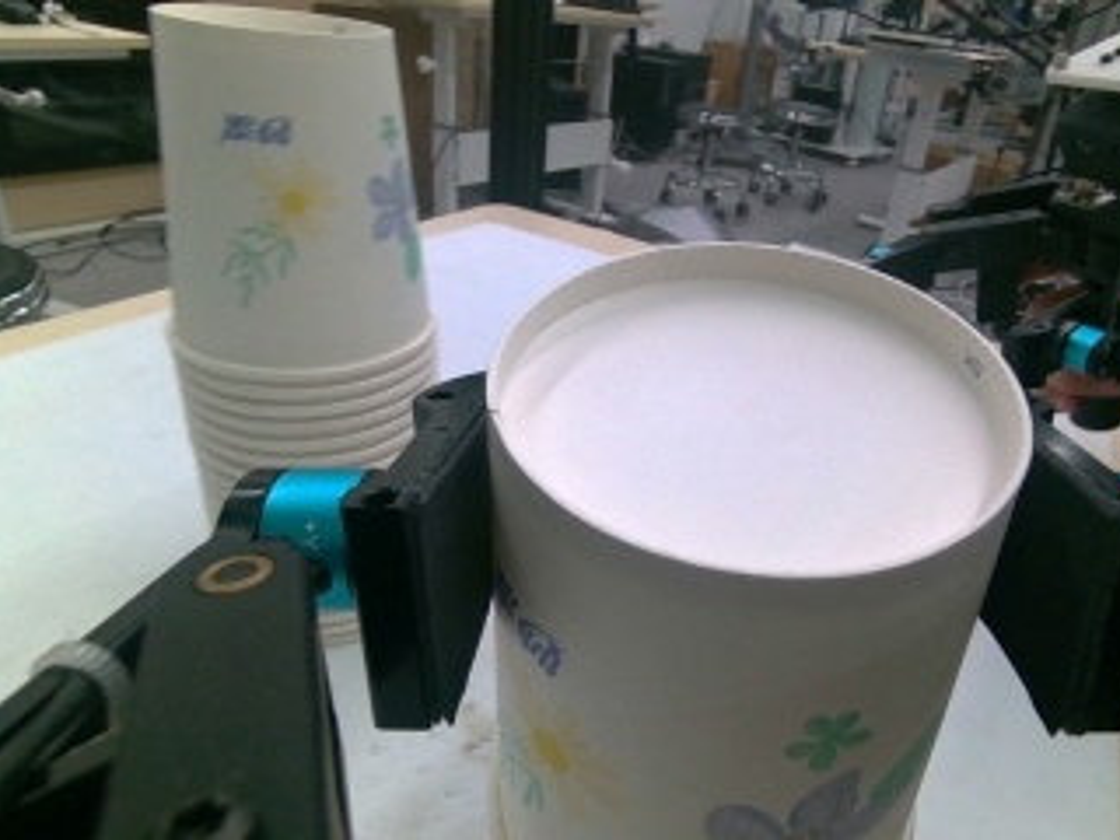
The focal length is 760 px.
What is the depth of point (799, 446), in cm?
8.8
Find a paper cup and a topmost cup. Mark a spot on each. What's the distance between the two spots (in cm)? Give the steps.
Paper cup: at (761, 425), depth ≈ 9.0 cm
Topmost cup: at (295, 250), depth ≈ 18.3 cm
Offset across the image ≈ 10.8 cm
Depth offset = 18.3 - 9.0 = 9.3 cm
Straight-line distance = √(offset across the image² + depth offset²) = √(10.8² + 9.3²) = 14.3 cm
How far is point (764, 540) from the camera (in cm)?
7.7
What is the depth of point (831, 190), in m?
4.02
